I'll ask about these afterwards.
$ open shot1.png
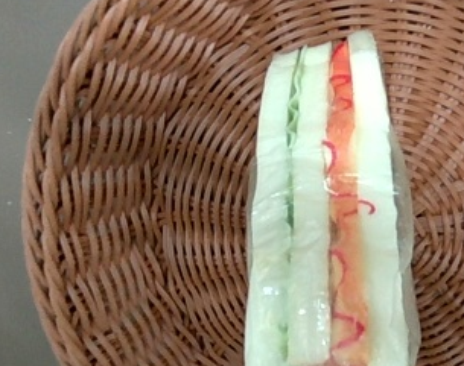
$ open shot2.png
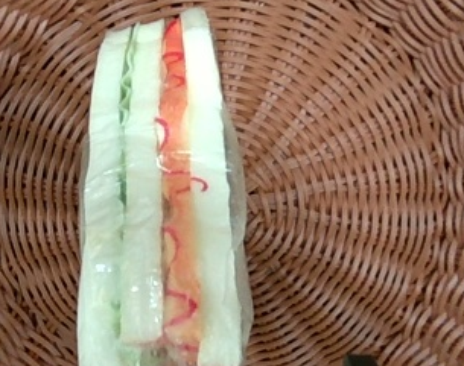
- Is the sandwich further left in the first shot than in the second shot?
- no
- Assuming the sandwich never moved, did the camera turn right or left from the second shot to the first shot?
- left
